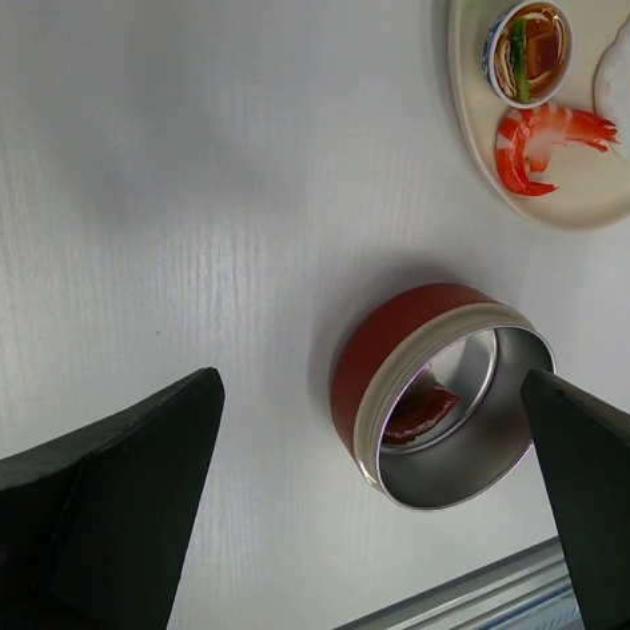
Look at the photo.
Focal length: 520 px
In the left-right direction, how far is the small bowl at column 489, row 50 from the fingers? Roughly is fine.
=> right by 45 millimeters
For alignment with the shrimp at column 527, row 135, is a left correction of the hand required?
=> nope
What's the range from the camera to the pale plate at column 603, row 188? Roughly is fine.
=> 303 millimeters
